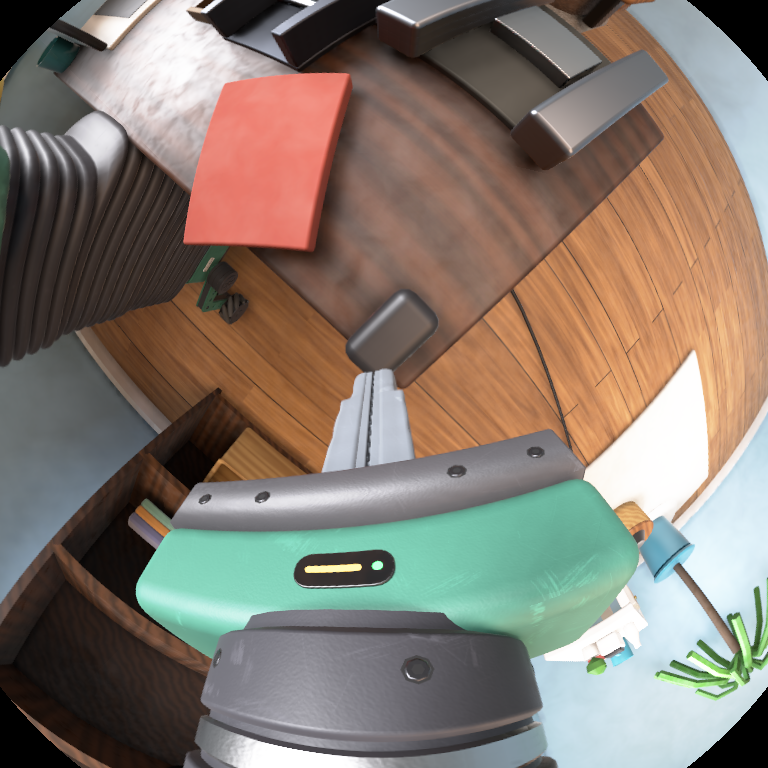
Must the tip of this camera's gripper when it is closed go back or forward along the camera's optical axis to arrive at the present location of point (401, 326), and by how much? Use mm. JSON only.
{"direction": "forward", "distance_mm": 101}

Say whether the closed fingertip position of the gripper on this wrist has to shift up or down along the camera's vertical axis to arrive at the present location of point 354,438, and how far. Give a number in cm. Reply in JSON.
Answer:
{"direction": "down", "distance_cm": 1.8}

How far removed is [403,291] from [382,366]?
0.08 m

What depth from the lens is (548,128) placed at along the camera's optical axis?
16.7 centimetres

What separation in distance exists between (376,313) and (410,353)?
2.12 inches

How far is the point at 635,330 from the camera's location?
3.395 feet

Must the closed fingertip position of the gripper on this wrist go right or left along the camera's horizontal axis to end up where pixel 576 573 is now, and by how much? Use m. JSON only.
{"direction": "right", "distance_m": 0.035}

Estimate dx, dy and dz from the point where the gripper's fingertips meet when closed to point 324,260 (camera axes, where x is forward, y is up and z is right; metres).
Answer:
(0.111, 0.137, -0.061)

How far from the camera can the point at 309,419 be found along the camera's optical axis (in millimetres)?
1225

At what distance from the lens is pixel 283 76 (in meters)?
0.18

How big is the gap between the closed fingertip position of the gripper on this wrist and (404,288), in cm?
16.3

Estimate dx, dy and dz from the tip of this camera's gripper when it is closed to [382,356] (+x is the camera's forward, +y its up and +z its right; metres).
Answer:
(0.113, 0.031, 0.003)

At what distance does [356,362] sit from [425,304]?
0.09 meters

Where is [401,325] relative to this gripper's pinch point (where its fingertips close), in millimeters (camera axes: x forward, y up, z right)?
(101, 61, 21)

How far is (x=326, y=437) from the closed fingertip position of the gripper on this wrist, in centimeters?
112.1

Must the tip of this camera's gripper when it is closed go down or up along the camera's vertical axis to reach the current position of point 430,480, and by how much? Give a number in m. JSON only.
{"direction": "down", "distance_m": 0.020}

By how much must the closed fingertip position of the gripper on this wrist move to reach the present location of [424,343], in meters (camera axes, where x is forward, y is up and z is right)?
(0.142, 0.049, 0.050)

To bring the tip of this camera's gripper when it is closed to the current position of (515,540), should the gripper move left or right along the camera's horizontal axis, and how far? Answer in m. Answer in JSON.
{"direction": "right", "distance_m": 0.027}

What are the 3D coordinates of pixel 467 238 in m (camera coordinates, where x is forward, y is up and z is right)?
(0.284, 0.158, 0.090)

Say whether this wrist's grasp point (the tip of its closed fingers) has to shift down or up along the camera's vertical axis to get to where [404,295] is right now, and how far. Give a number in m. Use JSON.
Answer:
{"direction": "up", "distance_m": 0.090}
